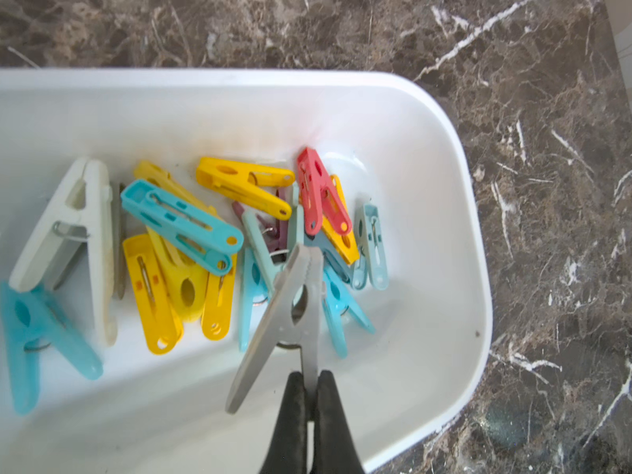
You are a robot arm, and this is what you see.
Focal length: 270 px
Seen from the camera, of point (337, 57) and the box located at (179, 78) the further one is point (337, 57).
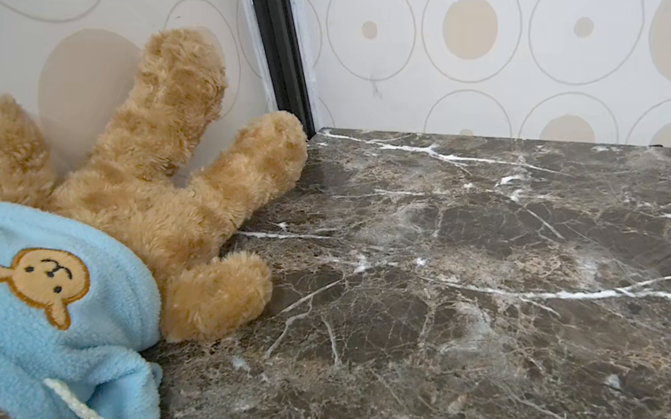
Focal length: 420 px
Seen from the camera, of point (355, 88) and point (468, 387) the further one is point (355, 88).
